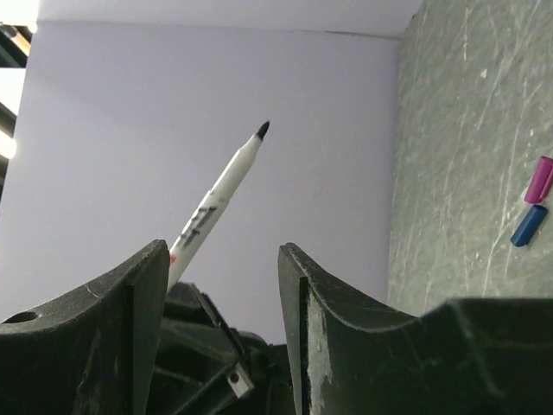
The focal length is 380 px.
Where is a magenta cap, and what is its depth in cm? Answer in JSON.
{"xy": [548, 166], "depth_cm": 32.1}
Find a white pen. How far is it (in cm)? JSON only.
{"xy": [217, 198], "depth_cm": 15.2}
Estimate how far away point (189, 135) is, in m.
0.842
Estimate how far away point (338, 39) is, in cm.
86.3
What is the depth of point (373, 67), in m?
0.843
